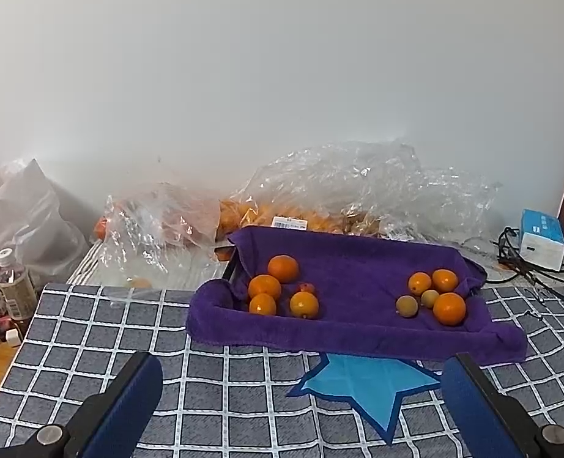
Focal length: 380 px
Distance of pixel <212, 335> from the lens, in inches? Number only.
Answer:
15.6
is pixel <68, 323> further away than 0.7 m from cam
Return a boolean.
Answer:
False
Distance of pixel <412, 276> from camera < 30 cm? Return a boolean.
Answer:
False
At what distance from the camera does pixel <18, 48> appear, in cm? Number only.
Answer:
55.1
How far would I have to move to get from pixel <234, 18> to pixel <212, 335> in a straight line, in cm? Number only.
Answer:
49.6
